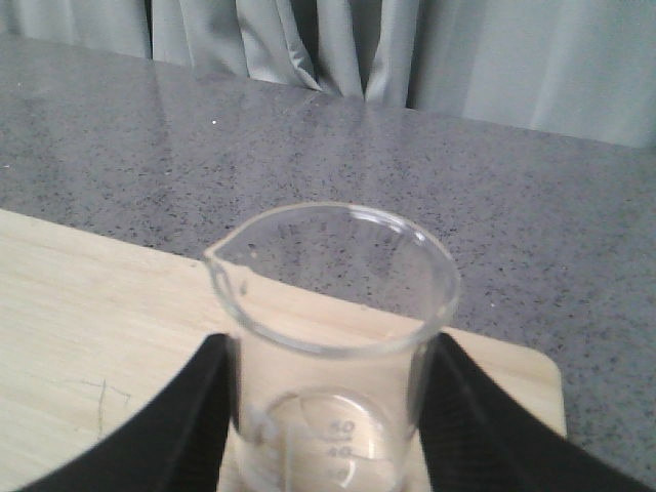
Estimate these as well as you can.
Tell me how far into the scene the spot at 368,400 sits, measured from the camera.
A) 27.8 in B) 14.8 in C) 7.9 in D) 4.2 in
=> D
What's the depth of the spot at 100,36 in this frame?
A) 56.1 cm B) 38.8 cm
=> A
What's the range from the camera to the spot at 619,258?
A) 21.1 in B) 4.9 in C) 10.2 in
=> C
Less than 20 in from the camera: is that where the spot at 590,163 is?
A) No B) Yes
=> B
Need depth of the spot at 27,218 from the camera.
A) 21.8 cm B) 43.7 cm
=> A
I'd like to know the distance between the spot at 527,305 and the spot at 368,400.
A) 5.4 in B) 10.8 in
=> A
